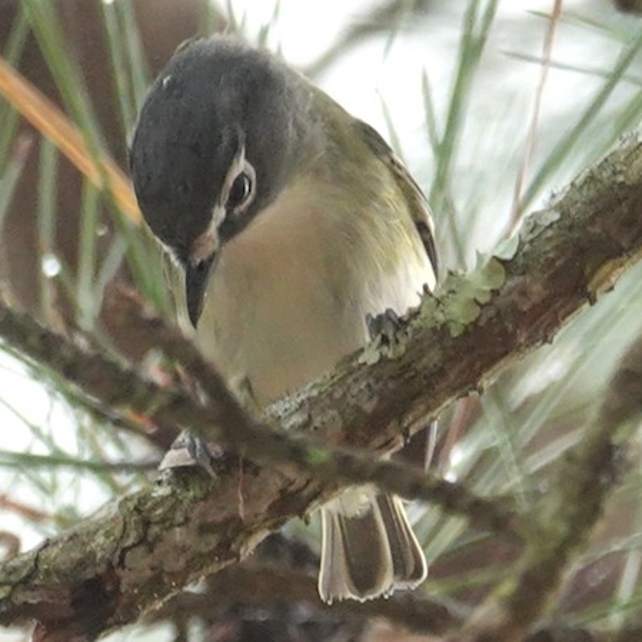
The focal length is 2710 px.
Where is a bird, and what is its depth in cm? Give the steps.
Position in the image: (288, 252)
Endpoints: (216, 36), (396, 586)
Size in the image = sqrt((396 - 216)^2 + (586 - 36)^2) = 579 px
Physical size ≈ 10.3 cm
Distance from the camera = focal length * physical size / size in the image = 2710 * 10.3 / 579 = 48.2 cm
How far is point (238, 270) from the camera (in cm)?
48.2
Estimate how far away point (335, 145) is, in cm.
50.3
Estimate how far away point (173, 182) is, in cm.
43.6
